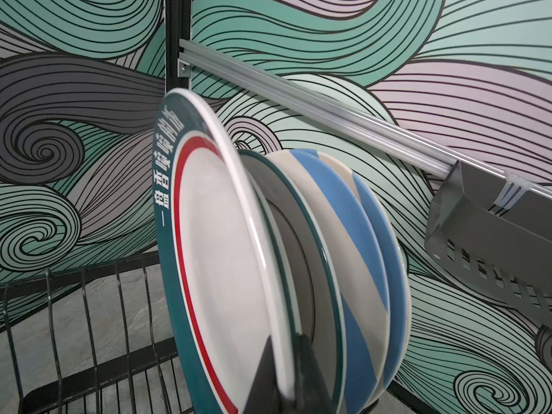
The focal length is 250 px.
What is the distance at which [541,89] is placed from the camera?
9.88 inches

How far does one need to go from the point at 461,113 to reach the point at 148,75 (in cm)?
49.6

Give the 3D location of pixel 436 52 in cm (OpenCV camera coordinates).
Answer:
(19.1, -17.0, 28.7)

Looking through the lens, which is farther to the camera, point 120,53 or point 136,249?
point 136,249

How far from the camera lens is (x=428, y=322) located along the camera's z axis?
417mm

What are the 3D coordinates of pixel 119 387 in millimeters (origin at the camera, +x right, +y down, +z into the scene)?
(-225, 245, 376)

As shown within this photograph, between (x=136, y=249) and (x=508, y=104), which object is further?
(x=136, y=249)

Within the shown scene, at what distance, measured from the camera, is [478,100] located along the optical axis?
281 millimetres

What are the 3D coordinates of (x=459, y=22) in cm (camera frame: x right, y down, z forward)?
(20.4, -19.1, 26.8)

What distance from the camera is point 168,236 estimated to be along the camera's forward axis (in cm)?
21.2

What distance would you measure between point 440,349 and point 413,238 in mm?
204

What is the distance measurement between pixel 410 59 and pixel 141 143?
48.2 cm

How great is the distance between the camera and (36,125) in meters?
0.37

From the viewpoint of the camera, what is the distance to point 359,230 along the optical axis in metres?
0.15

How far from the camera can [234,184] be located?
0.08m

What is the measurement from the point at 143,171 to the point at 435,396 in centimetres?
70.7

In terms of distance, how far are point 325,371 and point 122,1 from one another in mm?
509

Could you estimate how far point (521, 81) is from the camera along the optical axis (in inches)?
10.12

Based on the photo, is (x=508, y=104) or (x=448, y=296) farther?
(x=448, y=296)

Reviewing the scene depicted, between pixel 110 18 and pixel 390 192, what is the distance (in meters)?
0.48

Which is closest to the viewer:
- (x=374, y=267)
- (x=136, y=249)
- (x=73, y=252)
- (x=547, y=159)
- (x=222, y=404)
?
(x=374, y=267)

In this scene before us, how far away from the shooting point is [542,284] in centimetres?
18.1

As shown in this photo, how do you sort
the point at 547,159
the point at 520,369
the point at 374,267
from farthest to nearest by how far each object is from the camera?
the point at 520,369 > the point at 547,159 > the point at 374,267
